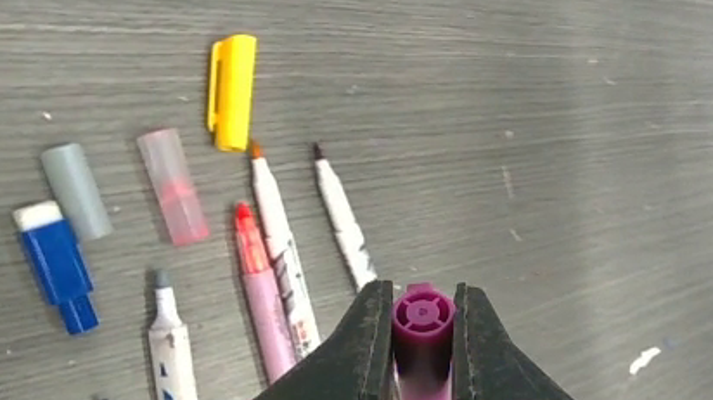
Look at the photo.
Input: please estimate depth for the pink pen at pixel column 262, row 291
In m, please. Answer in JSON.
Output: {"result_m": 0.245}
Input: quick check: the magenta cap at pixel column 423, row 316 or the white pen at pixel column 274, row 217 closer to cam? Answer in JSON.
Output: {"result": "magenta cap"}
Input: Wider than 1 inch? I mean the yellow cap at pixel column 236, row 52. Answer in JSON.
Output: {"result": false}
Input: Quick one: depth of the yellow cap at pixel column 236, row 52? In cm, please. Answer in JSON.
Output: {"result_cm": 24.2}
